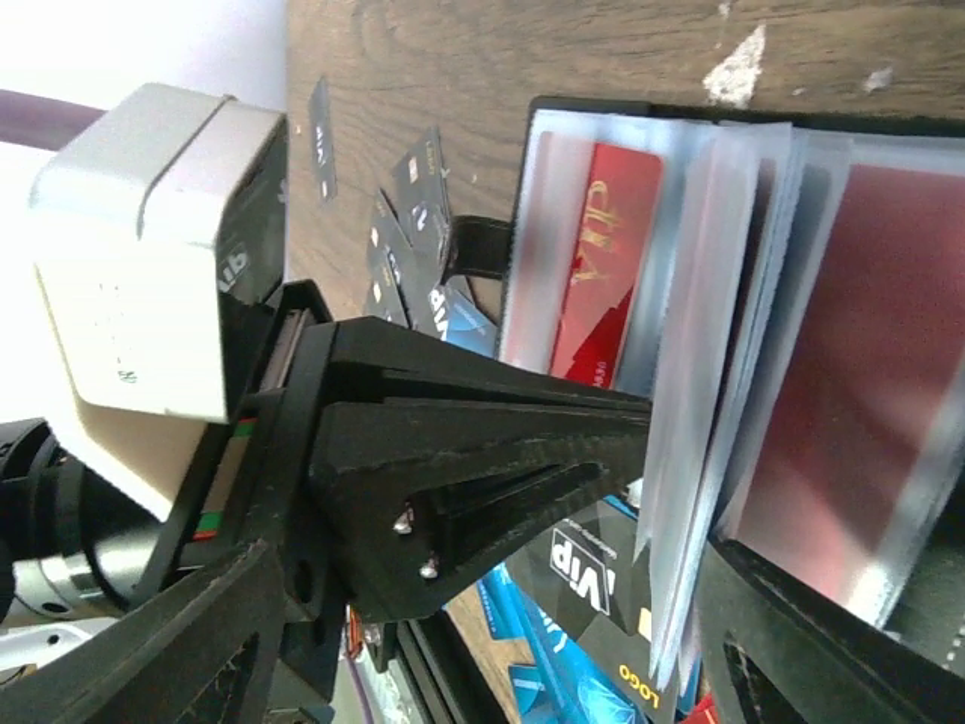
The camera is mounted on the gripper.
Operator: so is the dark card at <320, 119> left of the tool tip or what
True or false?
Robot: true
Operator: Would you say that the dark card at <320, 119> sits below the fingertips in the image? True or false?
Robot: false
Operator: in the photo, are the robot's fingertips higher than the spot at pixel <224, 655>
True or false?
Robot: true
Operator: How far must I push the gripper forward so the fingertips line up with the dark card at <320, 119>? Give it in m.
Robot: 0.393 m
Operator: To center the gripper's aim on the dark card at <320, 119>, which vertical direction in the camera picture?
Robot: up
